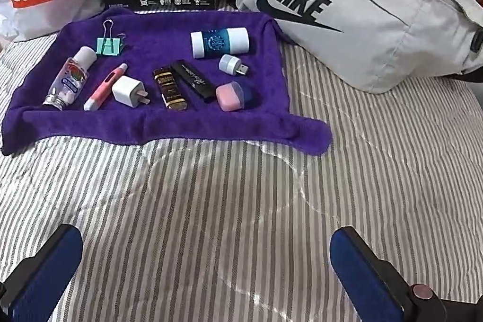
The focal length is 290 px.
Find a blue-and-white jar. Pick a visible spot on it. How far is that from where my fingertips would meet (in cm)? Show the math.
Where the fingertips would meet: pixel (209, 223), depth ≈ 12.9 cm
Blue-and-white jar: pixel (219, 42), depth ≈ 36.3 cm
Forward = object depth − fingertip depth = 36.3 − 12.9 = 23.4 cm
Right of the fingertips ≈ 1.6 cm
Down from the fingertips ≈ -16.8 cm
Straight-line distance = √(forward² + right² + down²) = √(23.4² + 1.6² + (-16.8)²) = 28.9 cm
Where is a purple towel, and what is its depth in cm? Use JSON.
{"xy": [153, 124], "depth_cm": 29.0}
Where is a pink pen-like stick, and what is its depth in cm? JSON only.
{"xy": [105, 87], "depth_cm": 34.5}
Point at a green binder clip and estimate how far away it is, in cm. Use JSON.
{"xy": [109, 44], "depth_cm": 40.0}
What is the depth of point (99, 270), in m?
0.233
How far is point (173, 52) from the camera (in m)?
0.399
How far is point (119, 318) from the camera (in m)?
0.208
